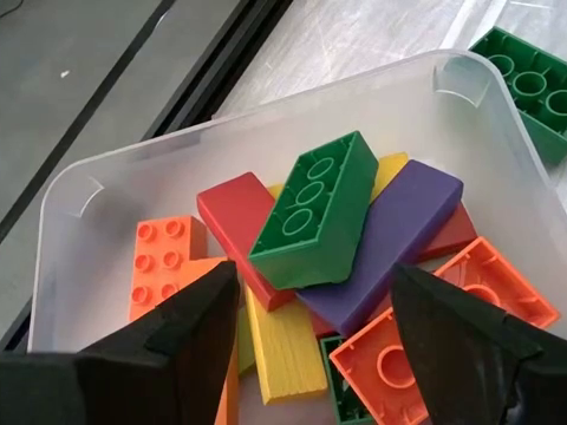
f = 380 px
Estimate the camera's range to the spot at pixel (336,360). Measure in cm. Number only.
12.7
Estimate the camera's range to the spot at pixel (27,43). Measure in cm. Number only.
189.1
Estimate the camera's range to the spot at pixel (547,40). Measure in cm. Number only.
20.4
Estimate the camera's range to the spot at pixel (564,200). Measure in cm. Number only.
17.4
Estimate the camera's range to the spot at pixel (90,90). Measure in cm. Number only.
163.0
